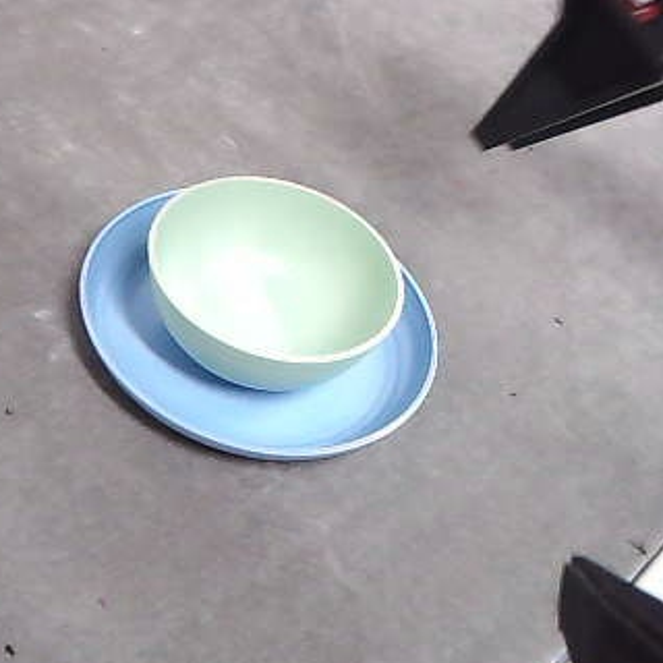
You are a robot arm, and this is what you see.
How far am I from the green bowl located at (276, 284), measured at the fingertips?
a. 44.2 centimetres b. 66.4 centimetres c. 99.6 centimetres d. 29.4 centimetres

a.

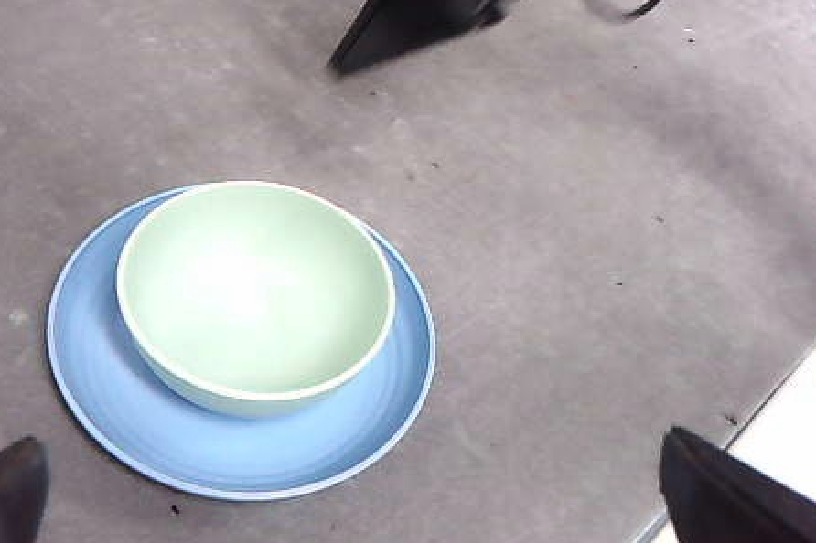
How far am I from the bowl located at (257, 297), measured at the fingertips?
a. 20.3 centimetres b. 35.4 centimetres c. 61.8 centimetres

b.

